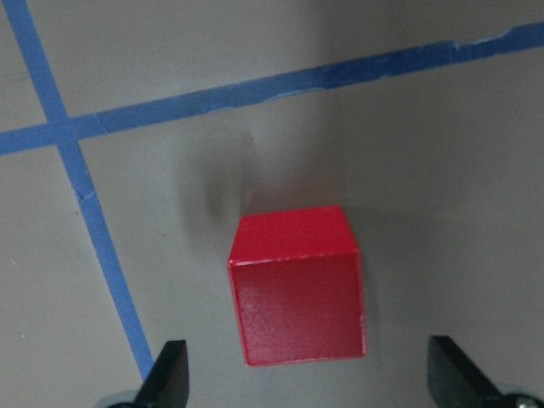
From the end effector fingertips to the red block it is 1.6 inches.
